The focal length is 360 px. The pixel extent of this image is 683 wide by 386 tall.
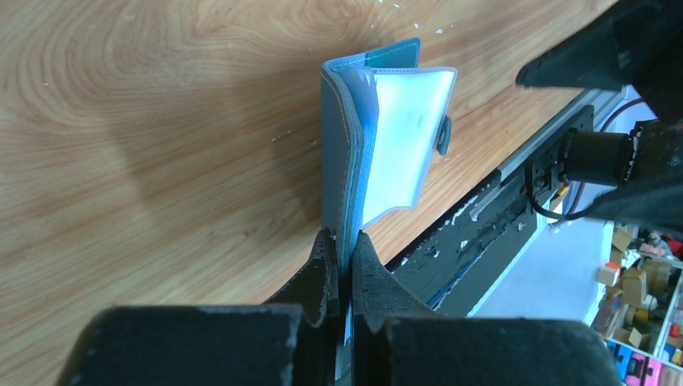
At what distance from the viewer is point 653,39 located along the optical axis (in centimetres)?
18.4

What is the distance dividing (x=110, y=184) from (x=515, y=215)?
375 mm

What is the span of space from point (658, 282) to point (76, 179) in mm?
5112

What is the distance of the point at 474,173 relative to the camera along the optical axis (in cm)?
31.5

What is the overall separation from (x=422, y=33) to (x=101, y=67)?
0.609ft

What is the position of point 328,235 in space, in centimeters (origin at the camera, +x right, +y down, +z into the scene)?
(-0.5, 1.6, 13.5)

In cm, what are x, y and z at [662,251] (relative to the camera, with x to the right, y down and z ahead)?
(360.6, 66.1, 385.3)

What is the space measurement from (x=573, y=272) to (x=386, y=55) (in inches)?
23.66

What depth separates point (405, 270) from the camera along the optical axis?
27.4 centimetres

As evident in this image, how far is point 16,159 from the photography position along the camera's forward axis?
0.387 feet

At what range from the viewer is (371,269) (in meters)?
0.102

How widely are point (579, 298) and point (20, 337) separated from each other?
2.657 feet

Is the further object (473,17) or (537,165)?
(537,165)

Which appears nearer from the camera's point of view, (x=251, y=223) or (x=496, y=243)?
(x=251, y=223)

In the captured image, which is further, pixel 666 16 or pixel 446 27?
pixel 446 27

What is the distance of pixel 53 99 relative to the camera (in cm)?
12.1

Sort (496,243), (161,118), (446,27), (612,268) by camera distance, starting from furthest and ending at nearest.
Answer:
1. (612,268)
2. (496,243)
3. (446,27)
4. (161,118)

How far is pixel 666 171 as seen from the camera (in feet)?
1.066

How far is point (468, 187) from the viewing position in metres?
0.312

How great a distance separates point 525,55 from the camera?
33.8 centimetres

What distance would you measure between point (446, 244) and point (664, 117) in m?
0.169

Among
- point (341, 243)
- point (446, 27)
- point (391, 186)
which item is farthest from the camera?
point (446, 27)

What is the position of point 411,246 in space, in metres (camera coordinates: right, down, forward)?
(0.055, 0.042, 0.276)
